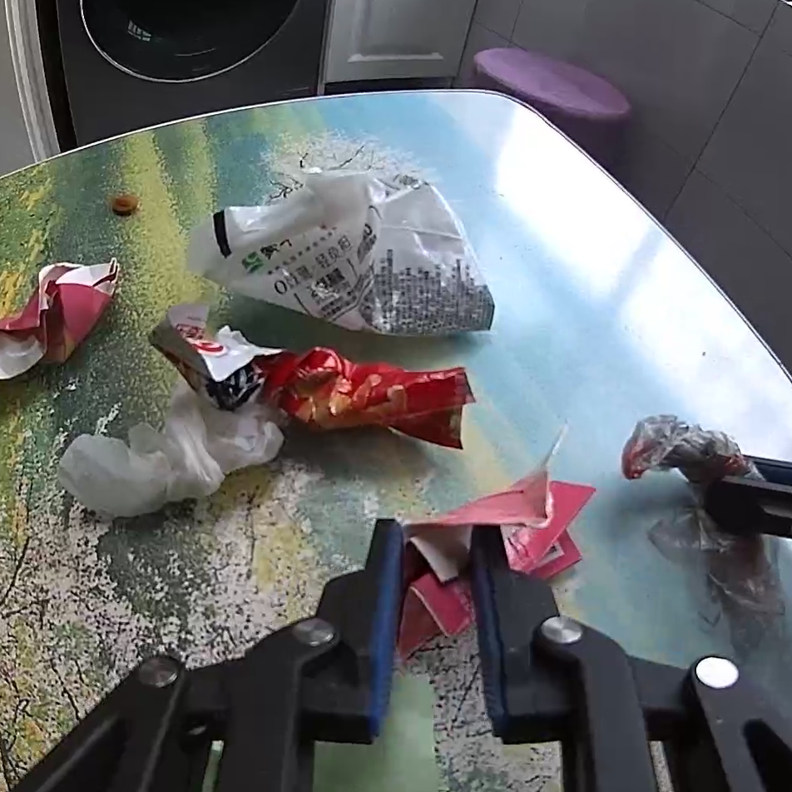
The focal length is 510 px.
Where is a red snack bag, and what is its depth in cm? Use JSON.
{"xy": [327, 389], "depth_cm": 15.4}
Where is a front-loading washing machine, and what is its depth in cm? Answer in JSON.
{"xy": [197, 2], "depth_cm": 71.3}
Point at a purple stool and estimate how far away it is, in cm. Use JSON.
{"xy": [576, 100], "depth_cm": 75.0}
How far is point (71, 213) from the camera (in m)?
0.21
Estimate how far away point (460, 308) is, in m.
0.20
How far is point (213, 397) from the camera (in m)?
0.14
